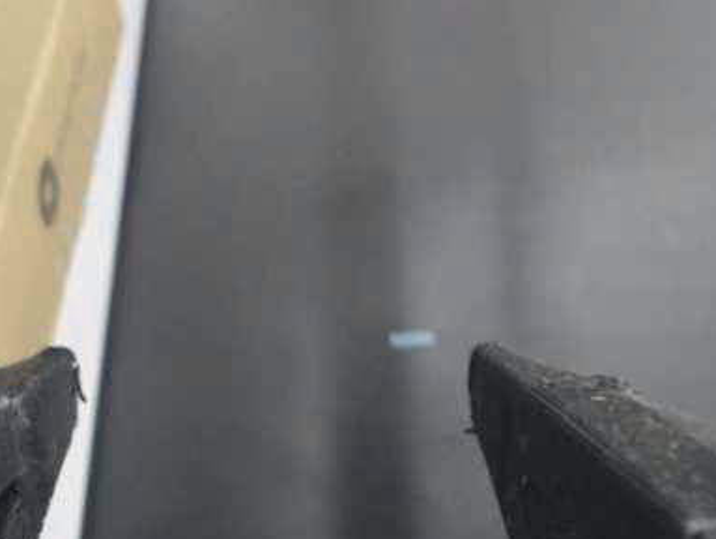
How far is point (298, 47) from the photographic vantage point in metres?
0.66

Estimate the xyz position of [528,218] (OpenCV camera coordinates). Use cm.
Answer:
(8.4, -2.5, 59.2)

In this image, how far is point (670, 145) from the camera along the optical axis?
0.61 metres

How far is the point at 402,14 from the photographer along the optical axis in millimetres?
675

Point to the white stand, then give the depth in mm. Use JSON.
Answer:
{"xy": [100, 304], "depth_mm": 556}

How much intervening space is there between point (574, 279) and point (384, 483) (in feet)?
0.45

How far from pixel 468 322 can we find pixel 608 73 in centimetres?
17.3

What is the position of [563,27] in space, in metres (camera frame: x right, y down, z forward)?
(0.113, -0.133, 0.664)

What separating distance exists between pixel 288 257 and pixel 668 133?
0.20 m

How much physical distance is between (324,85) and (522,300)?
170mm

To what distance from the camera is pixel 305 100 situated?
0.64 m

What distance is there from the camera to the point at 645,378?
1.767 feet

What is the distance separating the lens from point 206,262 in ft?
1.93

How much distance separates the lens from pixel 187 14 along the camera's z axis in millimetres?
682

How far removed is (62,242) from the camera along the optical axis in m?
0.47
